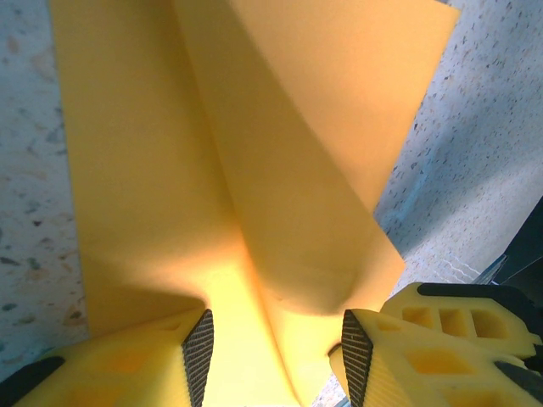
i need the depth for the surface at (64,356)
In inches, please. 2.5 in
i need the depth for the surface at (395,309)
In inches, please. 4.9 in
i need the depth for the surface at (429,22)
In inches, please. 3.6 in
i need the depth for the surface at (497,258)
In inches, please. 20.7 in
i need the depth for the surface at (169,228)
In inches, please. 2.7 in
